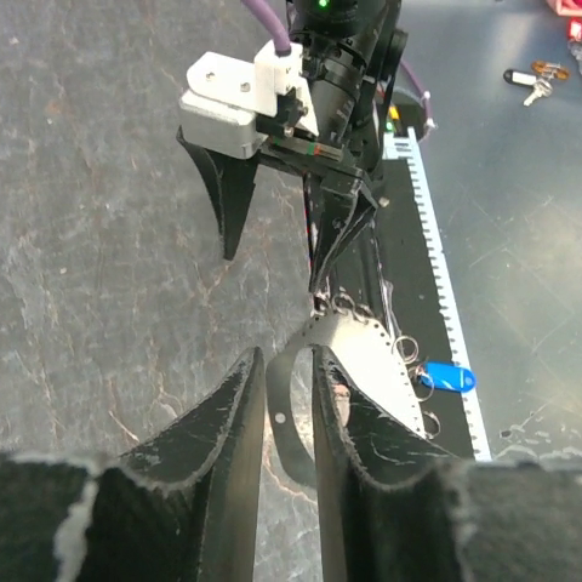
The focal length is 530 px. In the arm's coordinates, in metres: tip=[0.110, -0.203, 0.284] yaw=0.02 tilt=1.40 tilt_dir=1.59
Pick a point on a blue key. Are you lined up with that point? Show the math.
Blue key: at (444, 376)
Going straight down, the gripper lands at: (272, 502)
Gap right in the picture: about 0.144 m
Gap up in the picture: about 0.101 m
Picture right, in the arm's axes = (cos(yaw), sin(yaw)) = (cos(0.02), sin(0.02)) = (1.000, 0.020)
Picture up, in the arm's axes = (-sin(yaw), cos(yaw)) = (-0.020, 1.000)
Move = gap right * picture right + gap up * picture up = 0.144 * (1.000, 0.020) + 0.101 * (-0.020, 1.000) = (0.142, 0.104) m
New position = tip + move = (0.110, -0.203) + (0.142, 0.104) = (0.252, -0.099) m
Length of the move = sqrt(0.142^2 + 0.104^2) = 0.176 m
Lined up (within 0.02 m)? 0.176 >= 0.02, so no
